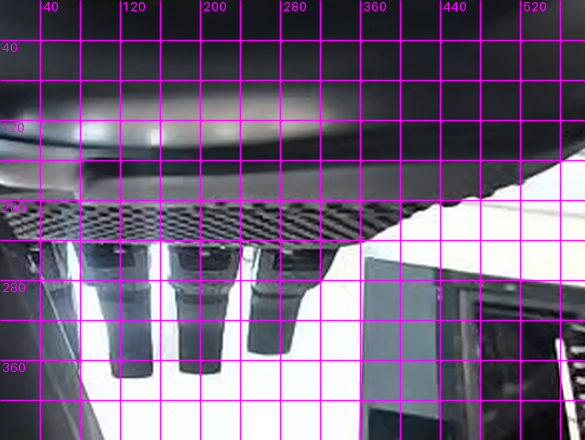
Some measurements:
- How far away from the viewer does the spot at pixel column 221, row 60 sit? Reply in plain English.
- The distance from the camera to the spot at pixel column 221, row 60 is 5.6cm.
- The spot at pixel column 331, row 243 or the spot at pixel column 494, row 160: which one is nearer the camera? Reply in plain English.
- Comparing the spot at pixel column 331, row 243 and the spot at pixel column 494, row 160, the smaller distance from the camera belongs to the spot at pixel column 494, row 160.
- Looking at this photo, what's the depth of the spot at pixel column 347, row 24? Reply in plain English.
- The spot at pixel column 347, row 24 sits 5.6cm from the camera.
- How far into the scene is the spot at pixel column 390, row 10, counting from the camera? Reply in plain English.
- From the lens, the spot at pixel column 390, row 10 is about 5.6cm away.
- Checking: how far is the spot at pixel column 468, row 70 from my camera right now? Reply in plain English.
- The estimated depth of the spot at pixel column 468, row 70 from the camera is 6.2cm.
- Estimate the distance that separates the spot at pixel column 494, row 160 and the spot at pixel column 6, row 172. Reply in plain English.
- Taking depth into account, the spot at pixel column 494, row 160 and the spot at pixel column 6, row 172 are 5.1cm apart.
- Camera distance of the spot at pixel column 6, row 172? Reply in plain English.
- The distance from the camera to the spot at pixel column 6, row 172 comes out to 5.7cm.
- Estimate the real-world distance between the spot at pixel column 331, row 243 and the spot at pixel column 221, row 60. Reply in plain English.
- Measured point to point, the spot at pixel column 331, row 243 and the spot at pixel column 221, row 60 are 5.1cm apart.
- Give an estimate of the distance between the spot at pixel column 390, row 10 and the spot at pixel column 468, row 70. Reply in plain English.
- The vector from the spot at pixel column 390, row 10 to the spot at pixel column 468, row 70 has a length of 1.1cm.
